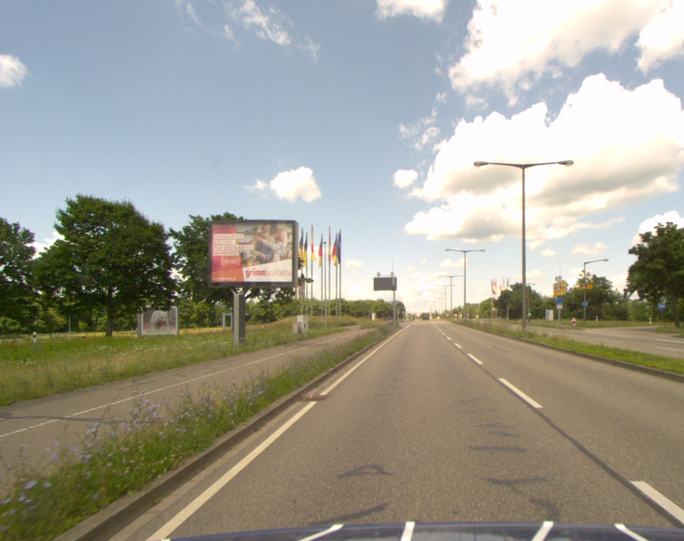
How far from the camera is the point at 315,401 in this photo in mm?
8086

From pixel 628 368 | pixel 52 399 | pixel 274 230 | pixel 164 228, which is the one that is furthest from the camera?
pixel 164 228

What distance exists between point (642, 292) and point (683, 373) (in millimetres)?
66879

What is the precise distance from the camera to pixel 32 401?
778 centimetres

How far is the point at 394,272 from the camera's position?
4589 centimetres

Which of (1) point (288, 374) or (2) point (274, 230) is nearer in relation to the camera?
(1) point (288, 374)

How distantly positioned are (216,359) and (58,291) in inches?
1359

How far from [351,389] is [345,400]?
48.0 inches

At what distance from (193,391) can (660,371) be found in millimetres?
10157

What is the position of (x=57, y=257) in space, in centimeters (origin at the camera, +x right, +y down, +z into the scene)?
(-2315, -68, 3921)

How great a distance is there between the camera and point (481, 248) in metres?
56.1

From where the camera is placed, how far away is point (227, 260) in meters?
18.6

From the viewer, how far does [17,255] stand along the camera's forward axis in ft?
141

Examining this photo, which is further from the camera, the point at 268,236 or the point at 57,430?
the point at 268,236

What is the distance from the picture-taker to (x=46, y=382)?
9530 mm

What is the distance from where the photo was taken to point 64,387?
29.3 feet

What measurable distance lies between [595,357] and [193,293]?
144 ft

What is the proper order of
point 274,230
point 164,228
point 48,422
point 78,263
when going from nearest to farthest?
point 48,422
point 274,230
point 78,263
point 164,228

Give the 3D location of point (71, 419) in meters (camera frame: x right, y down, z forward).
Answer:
(-4.00, 2.30, 6.76)

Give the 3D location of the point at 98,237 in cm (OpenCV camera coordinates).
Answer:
(-2115, -256, 4153)

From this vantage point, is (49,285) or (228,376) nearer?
(228,376)

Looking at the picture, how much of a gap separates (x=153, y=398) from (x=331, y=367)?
4.61 m

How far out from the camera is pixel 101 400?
26.6 feet
